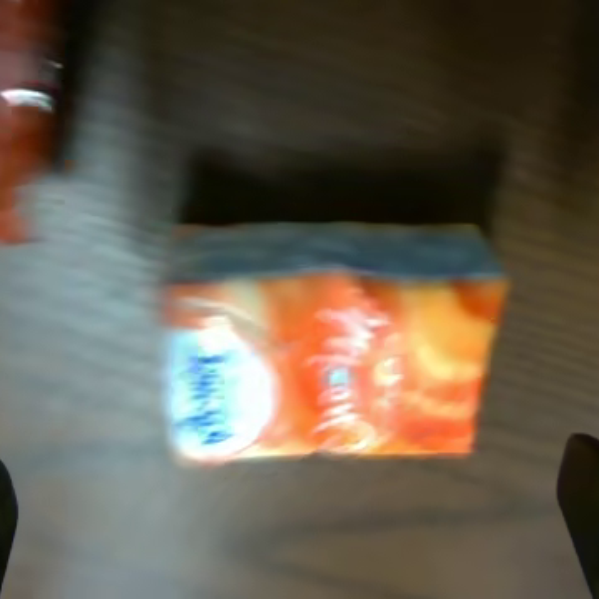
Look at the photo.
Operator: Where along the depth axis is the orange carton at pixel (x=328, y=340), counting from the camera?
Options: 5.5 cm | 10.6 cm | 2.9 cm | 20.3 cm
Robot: 10.6 cm
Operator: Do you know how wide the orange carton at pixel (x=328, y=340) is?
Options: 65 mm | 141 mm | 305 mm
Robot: 65 mm
